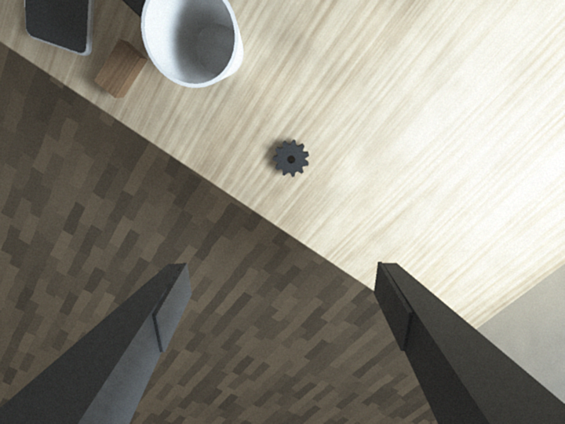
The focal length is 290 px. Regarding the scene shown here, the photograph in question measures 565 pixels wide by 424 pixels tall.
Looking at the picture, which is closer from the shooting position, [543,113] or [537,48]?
[537,48]

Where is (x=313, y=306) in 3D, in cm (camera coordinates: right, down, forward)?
(17.5, 53.5, 161.8)

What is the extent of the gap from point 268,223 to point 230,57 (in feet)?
3.665

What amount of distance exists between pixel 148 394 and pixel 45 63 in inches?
88.43

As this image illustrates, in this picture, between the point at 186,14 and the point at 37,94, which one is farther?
the point at 37,94

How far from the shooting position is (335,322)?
1.657 m

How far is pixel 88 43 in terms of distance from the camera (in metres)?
0.327

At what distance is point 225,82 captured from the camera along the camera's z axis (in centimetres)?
34.6

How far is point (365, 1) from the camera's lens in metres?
0.310

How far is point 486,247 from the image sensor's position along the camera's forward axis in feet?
1.382

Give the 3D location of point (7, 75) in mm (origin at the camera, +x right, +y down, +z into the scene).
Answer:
(-1150, -569, 1195)

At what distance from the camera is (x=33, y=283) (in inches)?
63.69

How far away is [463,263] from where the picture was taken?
17.05 inches

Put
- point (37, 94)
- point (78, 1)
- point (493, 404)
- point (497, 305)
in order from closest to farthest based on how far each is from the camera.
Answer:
1. point (493, 404)
2. point (78, 1)
3. point (497, 305)
4. point (37, 94)

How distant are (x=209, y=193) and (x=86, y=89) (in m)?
1.026

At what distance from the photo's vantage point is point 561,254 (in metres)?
0.422

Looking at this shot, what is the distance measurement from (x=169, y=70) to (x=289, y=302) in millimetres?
1503
